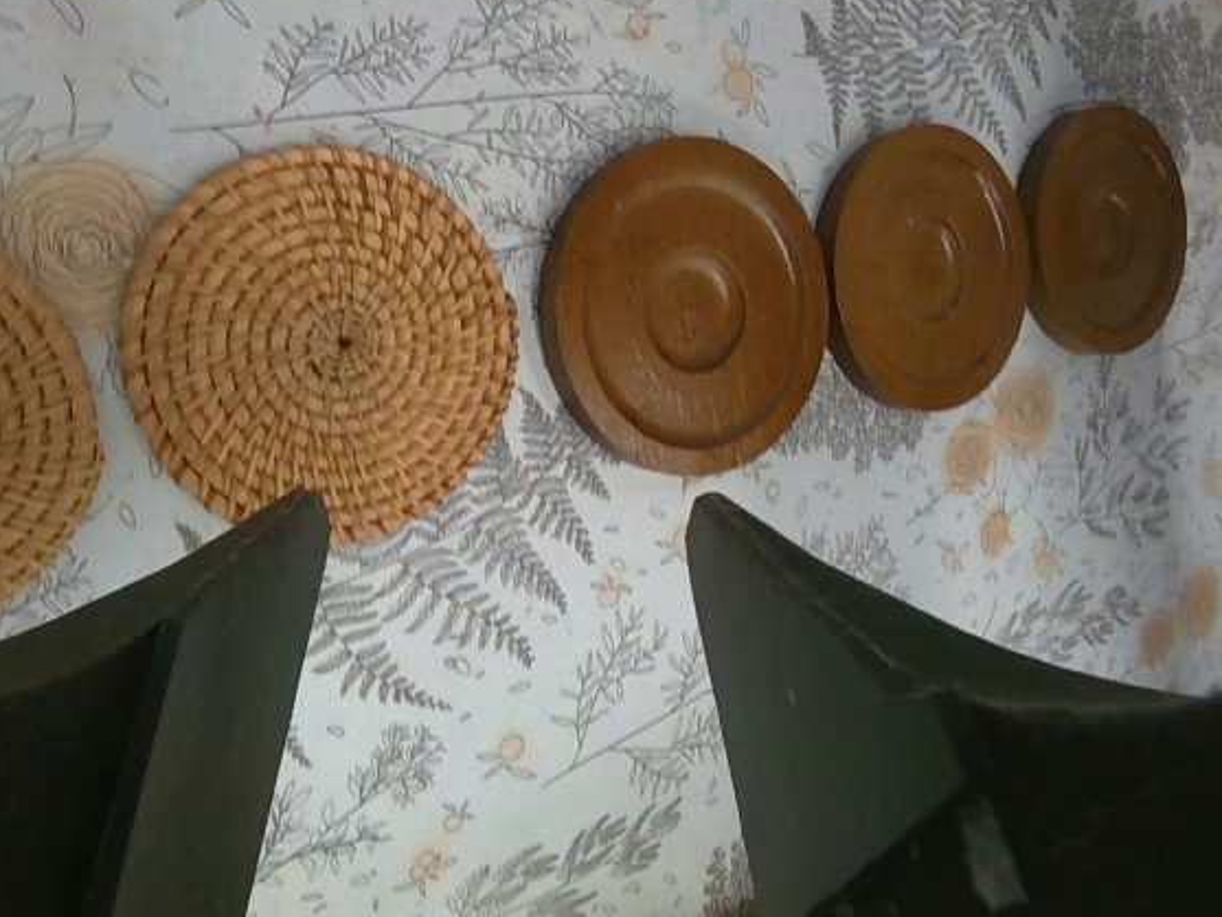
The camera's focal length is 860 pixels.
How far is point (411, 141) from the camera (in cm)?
24.1
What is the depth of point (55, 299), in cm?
20.4
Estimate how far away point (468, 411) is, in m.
0.25
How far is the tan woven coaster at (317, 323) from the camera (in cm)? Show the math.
Real size ~ 10.5 cm
Edge pixels: (126, 302), (512, 376)
Apparent size = sqrt((512 - 126)**2 + (376 - 302)**2) = 393 px
Distance from the camera = focal length * real size / apparent size = 860 * 10.5 / 393 = 23.0 cm
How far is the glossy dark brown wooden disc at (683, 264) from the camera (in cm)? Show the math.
Real size ~ 10.6 cm
Edge pixels: (683, 139), (683, 472)
Apparent size = 472 - 139 = 333 px
Distance from the camera = focal length * real size / apparent size = 860 * 10.6 / 333 = 27.4 cm
